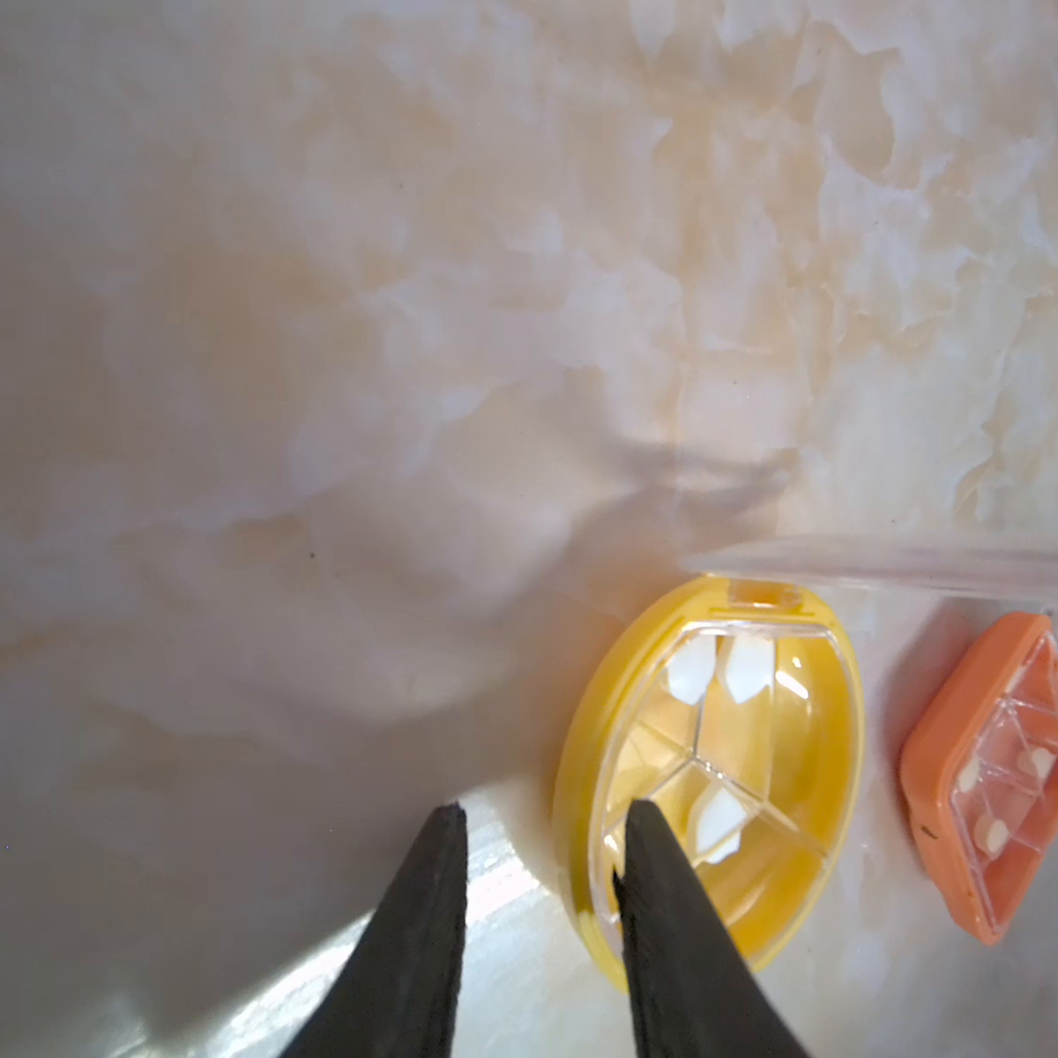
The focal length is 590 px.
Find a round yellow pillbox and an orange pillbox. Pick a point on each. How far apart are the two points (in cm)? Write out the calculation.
Round yellow pillbox: pixel (710, 778), depth ≈ 12.0 cm
Orange pillbox: pixel (994, 787), depth ≈ 17.0 cm
Gap in the image plane ≈ 10.0 cm
Depth gap = 17.0 - 12.0 = 5.0 cm
Distance = √(gap in the image plane² + depth gap²) = √(10.0² + 5.0²) = 11.2 cm
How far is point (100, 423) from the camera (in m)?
0.071
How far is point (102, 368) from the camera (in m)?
0.071
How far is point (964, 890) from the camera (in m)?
0.162
